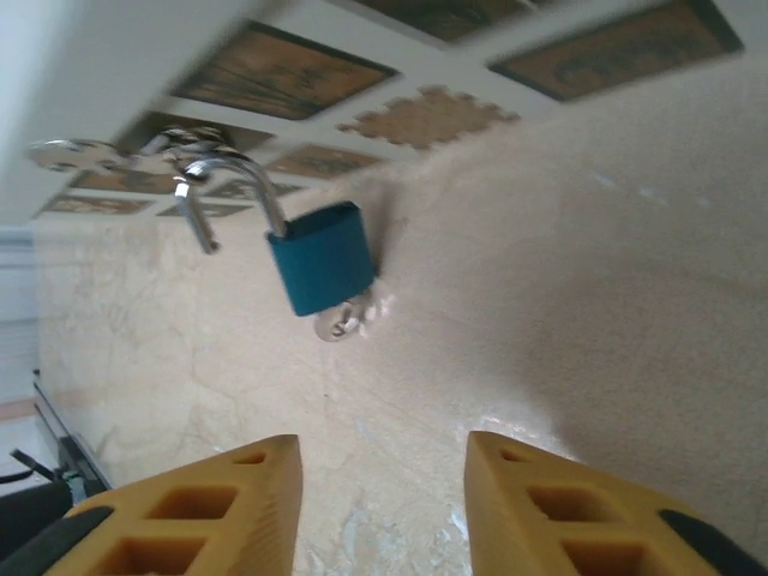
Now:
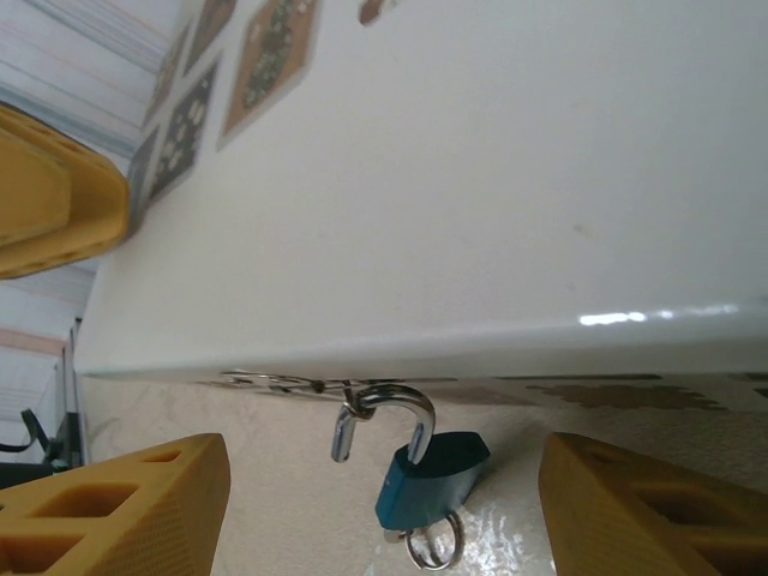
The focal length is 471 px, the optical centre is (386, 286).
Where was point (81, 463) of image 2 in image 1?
[90, 466]
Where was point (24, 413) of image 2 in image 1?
[13, 453]
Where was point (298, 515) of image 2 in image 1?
[257, 287]
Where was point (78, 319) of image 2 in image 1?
[36, 371]
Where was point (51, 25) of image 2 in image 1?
out of view
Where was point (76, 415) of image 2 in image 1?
[69, 438]
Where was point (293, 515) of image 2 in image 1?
[254, 292]
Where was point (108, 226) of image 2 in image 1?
out of view
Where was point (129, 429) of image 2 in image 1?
[113, 395]
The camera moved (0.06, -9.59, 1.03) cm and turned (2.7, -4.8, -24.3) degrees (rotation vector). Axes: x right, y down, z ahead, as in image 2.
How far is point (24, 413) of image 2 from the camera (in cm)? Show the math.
In image 1: (13, 453)
Lens distortion: small
Without the rotation = (13, 453) rotated by (-2.7, 4.8, 24.3) degrees = (32, 314)
Shift in y = 314 − 413 = -99 px
Pixels from centre = 314 − 286 = 28 px
Depth = (focal length × move down − pixels from centre × move ahead) / shift = (471 × (-9.59) − 28 × 1.03) / (-99) = (-4516.89 − 28.84) / (-99) = -4545.73 / (-99) = 45.9 cm
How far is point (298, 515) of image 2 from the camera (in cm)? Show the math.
In image 1: (257, 287)
Lens distortion: small
Without the rotation = (257, 287) rotated by (-2.7, 4.8, 24.3) degrees = (304, 264)
Shift in y = 264 − 515 = -251 px
Pixels from centre = 264 − 286 = -22 px
Depth = (focal length × move down − pixels from centre × move ahead) / shift = (471 × (-9.59) − (-22) × 1.03) / (-251) = (-4516.89 − (-22.66)) / (-251) = -4494.23 / (-251) = 17.9 cm
